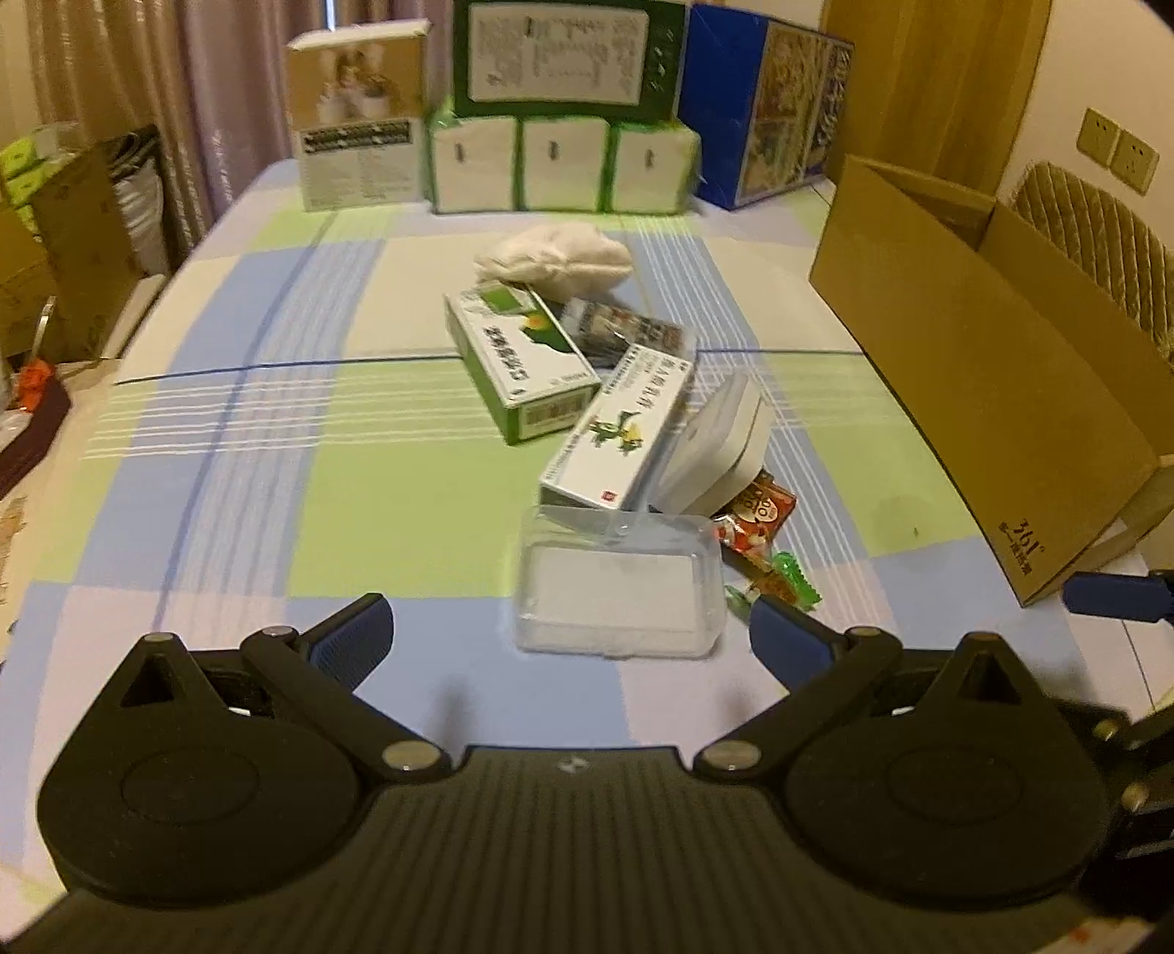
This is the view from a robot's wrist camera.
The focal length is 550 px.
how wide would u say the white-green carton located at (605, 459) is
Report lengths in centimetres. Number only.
4.1
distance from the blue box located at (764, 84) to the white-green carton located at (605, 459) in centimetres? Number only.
44.0
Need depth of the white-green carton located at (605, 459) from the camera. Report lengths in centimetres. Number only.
25.9
